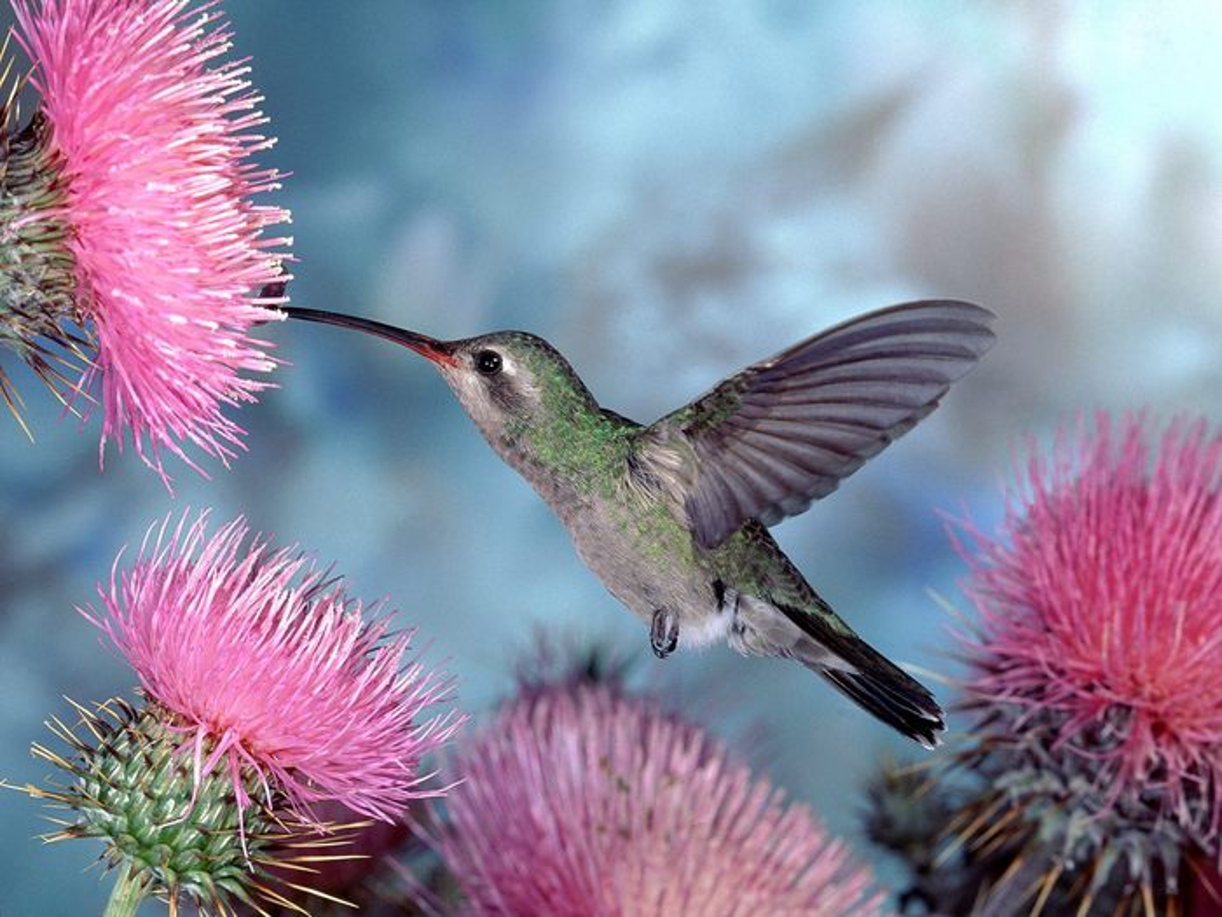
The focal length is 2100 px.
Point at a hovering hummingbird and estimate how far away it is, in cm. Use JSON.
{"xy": [718, 474], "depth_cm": 26.8}
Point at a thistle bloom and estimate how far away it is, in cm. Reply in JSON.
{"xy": [243, 713], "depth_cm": 21.8}
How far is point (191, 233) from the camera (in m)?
0.211
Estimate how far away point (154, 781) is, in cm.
22.0
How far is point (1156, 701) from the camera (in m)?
0.304
